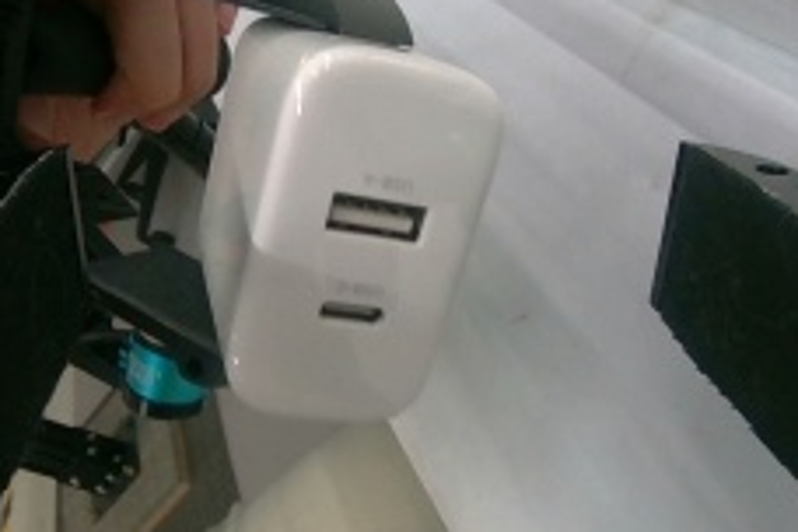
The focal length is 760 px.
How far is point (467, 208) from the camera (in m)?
0.093
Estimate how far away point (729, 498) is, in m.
0.134
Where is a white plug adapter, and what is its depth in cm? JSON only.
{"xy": [358, 127], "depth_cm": 8.8}
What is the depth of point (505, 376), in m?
0.183
